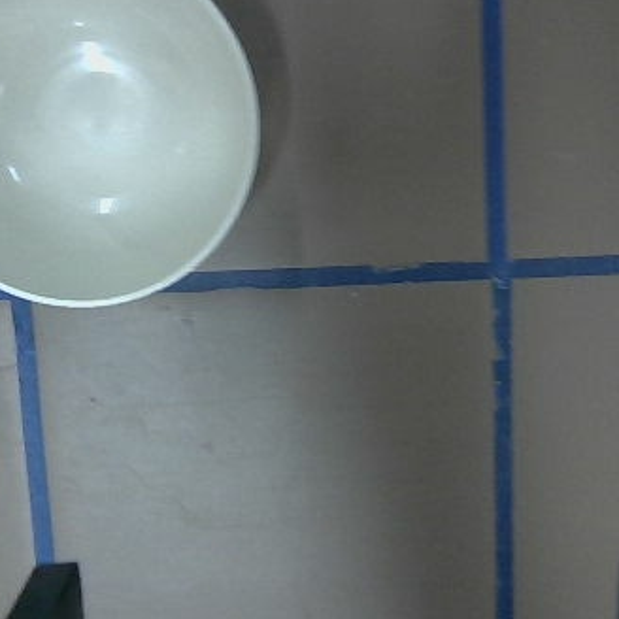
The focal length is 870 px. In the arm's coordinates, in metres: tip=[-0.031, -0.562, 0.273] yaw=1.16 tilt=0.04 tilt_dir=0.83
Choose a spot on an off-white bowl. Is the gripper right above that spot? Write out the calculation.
Off-white bowl: at (72, 104)
Going straight down, the gripper lands at: (285, 308)
Error right in the image ≈ -0.100 m
Error up in the image ≈ 0.102 m
Image right, in the arm's axes = (cos(yaw), sin(yaw)) = (cos(1.16), sin(1.16)) = (0.399, 0.917)
Image up, in the arm's axes = (-sin(yaw), cos(yaw)) = (-0.917, 0.399)
Move = error right × image right + error up × image up = -0.100 × (0.399, 0.917) + 0.102 × (-0.917, 0.399) = (-0.133, -0.051) m
Target = tip + move = (-0.031, -0.562) + (-0.133, -0.051) = (-0.164, -0.613) m
Length of the move = √((-0.133)² + (-0.051)²) = 0.142 m
Lined up (within 0.02 m)? 0.142 ≥ 0.02, so no
